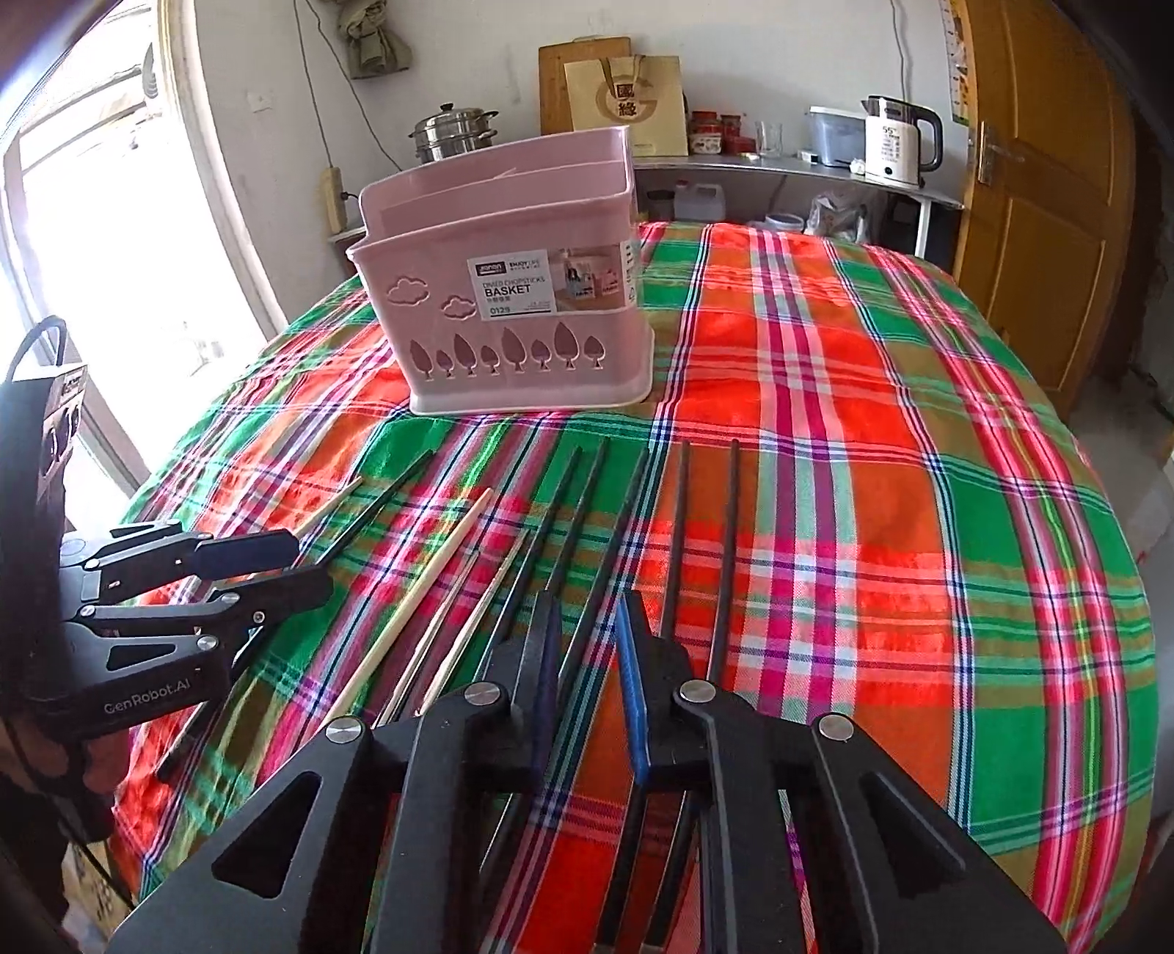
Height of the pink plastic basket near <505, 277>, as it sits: 12.3 centimetres.
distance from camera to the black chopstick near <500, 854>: 10.2 centimetres.
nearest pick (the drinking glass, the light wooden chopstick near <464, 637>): The light wooden chopstick.
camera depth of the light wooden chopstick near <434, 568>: 17.2 centimetres.
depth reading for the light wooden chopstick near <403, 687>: 14.3 centimetres.
